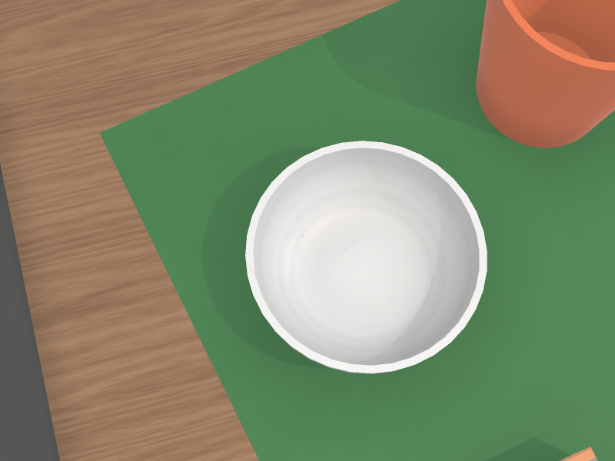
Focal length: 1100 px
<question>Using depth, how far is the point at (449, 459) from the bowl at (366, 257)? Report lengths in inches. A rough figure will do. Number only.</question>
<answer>3</answer>
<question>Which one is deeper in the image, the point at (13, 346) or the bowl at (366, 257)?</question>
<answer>point at (13, 346)</answer>
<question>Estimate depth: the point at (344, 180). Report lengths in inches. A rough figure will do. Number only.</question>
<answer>18</answer>
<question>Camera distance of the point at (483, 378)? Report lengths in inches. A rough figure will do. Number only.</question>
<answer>18</answer>
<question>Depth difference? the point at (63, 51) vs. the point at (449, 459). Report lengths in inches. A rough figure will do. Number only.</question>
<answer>35</answer>
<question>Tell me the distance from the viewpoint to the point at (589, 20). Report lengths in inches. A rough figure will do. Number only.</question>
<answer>19</answer>
